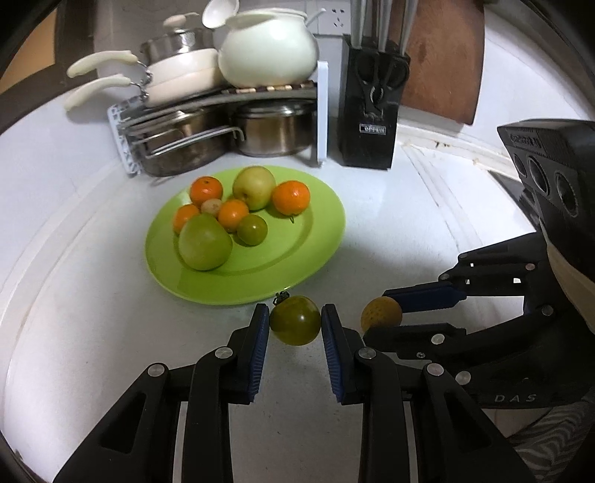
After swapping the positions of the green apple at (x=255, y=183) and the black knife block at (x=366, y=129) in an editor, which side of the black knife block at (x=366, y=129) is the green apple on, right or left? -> right
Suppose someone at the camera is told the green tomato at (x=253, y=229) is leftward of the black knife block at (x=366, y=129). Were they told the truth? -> yes
